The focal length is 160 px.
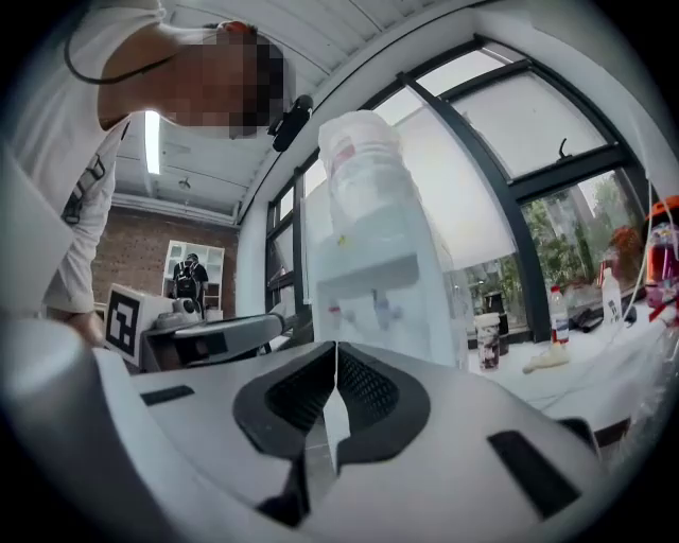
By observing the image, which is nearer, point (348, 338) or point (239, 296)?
point (348, 338)

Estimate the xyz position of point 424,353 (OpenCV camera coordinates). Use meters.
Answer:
(0.134, 0.137, 0.216)

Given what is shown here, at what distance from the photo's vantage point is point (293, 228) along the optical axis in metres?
1.788

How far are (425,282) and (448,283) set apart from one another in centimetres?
4.5

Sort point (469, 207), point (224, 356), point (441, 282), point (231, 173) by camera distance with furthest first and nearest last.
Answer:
point (231, 173) → point (469, 207) → point (441, 282) → point (224, 356)

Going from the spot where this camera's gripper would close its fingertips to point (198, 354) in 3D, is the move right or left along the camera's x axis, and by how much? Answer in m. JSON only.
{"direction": "left", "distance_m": 0.121}

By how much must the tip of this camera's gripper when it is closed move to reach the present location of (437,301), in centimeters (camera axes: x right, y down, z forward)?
(14.5, -0.3, 9.6)

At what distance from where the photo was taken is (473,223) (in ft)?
2.125

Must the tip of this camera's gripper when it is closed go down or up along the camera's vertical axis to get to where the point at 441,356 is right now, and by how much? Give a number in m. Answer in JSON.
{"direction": "down", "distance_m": 0.074}

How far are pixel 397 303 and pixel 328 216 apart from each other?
4.450 ft

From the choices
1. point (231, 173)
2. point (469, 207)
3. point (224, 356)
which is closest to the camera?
point (224, 356)

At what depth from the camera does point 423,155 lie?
2.802 ft

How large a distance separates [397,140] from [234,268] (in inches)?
128.67

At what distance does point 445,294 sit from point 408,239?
9.6cm

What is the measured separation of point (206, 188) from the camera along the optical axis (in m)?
2.177

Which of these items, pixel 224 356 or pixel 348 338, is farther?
pixel 348 338

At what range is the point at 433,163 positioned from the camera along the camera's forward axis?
2.651 ft

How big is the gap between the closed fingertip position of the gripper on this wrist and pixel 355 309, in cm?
23.2

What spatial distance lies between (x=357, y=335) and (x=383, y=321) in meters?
0.072

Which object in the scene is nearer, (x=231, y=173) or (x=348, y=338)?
(x=348, y=338)

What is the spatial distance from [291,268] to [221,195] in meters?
2.160

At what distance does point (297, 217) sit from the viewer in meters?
1.802

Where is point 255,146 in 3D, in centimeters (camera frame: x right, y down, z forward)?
(-116.6, -165.9, 177.7)

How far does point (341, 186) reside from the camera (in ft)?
1.349

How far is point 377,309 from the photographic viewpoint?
0.295 meters

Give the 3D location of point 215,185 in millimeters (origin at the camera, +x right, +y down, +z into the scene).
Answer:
(-2115, -1396, 2185)

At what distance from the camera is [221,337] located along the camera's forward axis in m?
0.115
